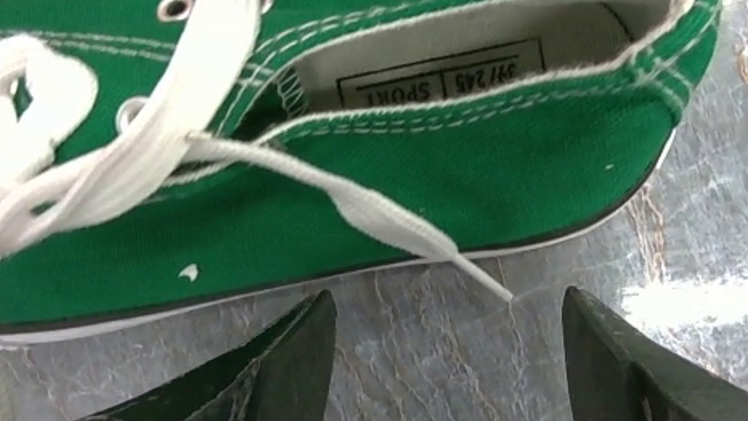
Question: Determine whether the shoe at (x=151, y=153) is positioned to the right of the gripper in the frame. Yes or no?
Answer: no

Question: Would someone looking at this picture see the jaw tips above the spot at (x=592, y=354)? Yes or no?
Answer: yes

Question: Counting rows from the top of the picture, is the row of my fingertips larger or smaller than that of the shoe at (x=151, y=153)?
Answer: larger

